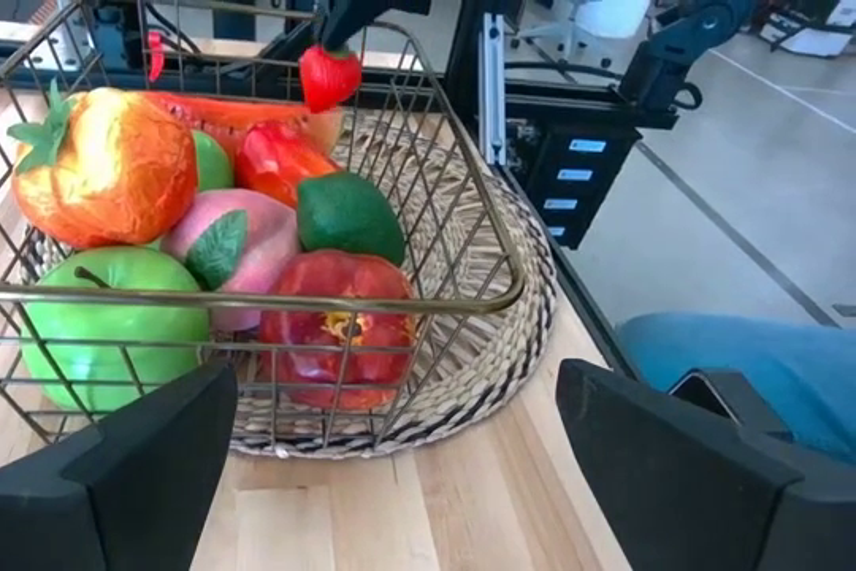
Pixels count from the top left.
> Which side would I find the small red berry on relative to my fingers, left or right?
Left.
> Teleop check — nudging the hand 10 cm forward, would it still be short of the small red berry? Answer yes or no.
Yes.
